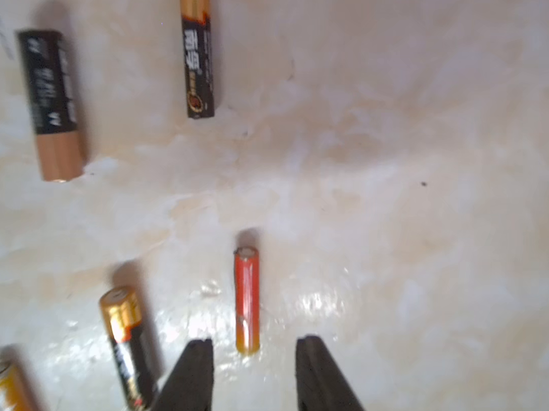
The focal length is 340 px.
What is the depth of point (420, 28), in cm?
13.0
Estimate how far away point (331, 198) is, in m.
0.142
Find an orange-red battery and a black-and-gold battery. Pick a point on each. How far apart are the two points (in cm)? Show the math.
Orange-red battery: pixel (245, 256), depth ≈ 13.6 cm
Black-and-gold battery: pixel (121, 302), depth ≈ 13.6 cm
Gap in the image plane ≈ 5.3 cm
Depth gap = 13.6 − 13.6 = 0.0 cm
Straight-line distance = √(gap in the image plane² + depth gap²) = √(5.3² + 0.0²) = 5.3 cm
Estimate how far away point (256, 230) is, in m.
0.142
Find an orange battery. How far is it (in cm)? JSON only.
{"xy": [3, 377], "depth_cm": 14.3}
